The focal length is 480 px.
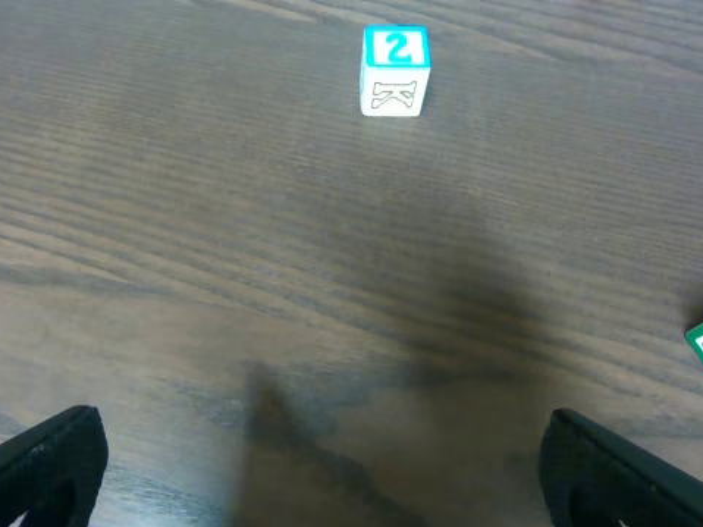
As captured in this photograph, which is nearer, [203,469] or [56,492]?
[56,492]

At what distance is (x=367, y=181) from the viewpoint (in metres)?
0.220

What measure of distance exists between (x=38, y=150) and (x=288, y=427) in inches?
7.04

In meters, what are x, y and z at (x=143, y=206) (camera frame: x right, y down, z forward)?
(-0.094, -0.026, 0.208)

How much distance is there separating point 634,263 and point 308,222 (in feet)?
0.456

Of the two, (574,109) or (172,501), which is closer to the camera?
(172,501)

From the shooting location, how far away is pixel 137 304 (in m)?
0.186

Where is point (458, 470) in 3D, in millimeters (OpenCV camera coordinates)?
(36, 71, 165)

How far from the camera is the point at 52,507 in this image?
0.078 metres

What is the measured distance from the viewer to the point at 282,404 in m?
0.172

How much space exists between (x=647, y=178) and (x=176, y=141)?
22.3 cm

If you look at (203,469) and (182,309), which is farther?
(182,309)

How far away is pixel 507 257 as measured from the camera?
0.674 feet

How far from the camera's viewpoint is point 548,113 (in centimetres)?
24.6

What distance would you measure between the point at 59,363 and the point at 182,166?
101 mm

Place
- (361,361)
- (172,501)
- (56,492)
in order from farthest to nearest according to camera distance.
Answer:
1. (361,361)
2. (172,501)
3. (56,492)

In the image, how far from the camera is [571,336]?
0.191m

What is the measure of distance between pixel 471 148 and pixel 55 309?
19.7 centimetres

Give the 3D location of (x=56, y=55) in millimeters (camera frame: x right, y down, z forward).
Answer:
(-162, -115, 250)

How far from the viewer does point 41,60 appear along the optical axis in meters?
0.248

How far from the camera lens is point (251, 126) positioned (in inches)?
9.15

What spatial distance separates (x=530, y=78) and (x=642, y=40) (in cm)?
7.6

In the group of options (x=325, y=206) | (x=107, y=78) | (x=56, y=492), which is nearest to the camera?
(x=56, y=492)
